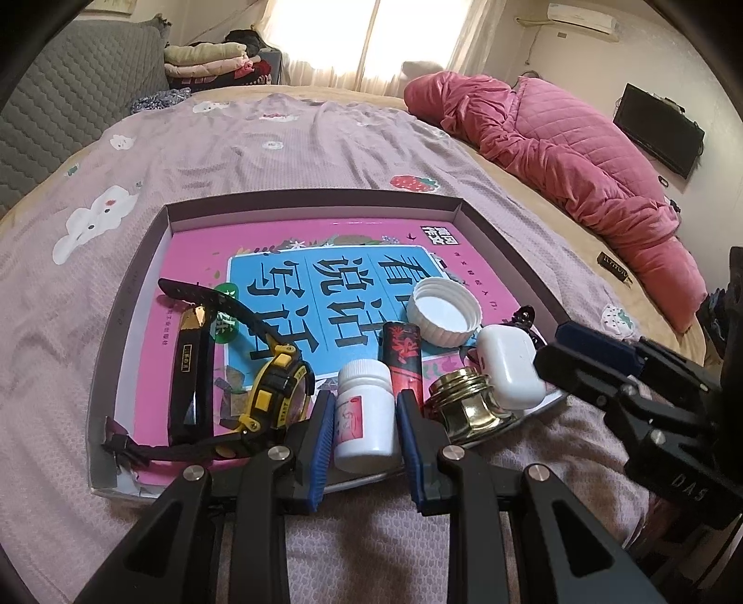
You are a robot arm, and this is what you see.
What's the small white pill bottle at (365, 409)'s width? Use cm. I'd estimate 2.3 cm.
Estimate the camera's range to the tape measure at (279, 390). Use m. Roughly 0.096 m.
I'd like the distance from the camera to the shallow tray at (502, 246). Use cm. 24.0 cm.
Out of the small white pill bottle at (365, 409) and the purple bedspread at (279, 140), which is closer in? The small white pill bottle is nearer the lens.
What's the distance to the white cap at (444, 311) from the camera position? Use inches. Approximately 7.3 in.
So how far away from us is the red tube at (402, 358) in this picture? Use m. Maybe 0.153 m.
